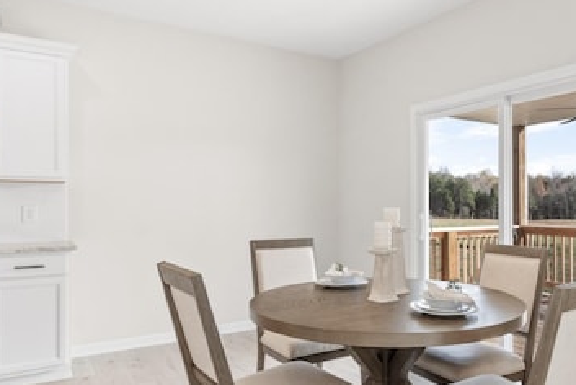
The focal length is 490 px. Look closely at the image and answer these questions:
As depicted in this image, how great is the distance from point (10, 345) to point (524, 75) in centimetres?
370

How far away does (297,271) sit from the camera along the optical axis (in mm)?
3040

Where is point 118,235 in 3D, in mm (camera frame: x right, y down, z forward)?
(-1285, 350, 4161)

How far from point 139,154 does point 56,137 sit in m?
0.65

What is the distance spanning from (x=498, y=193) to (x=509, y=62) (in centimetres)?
89

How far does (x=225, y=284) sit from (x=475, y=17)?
301cm

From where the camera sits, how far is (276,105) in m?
4.82

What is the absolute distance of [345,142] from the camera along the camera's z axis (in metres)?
5.01

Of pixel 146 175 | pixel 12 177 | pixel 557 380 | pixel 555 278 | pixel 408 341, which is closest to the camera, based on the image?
pixel 557 380

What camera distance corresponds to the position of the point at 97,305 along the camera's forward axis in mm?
4094

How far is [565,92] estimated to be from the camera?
9.34 ft

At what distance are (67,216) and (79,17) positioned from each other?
1.49m

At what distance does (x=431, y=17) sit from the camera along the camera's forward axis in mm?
3806

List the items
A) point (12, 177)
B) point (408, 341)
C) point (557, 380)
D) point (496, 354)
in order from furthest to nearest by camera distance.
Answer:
point (12, 177)
point (496, 354)
point (408, 341)
point (557, 380)

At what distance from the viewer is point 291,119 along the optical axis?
16.0 ft

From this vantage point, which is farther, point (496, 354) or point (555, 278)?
point (555, 278)

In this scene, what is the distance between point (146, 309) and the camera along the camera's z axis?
424 cm

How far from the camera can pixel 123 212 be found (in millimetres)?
4187

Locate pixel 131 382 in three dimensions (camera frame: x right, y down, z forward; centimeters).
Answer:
(-99, 124, 339)

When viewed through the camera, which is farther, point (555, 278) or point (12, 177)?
point (12, 177)

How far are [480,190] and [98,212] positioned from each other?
115 inches

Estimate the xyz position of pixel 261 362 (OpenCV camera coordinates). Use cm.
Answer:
(-13, 99, 289)

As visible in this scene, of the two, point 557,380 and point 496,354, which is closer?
point 557,380
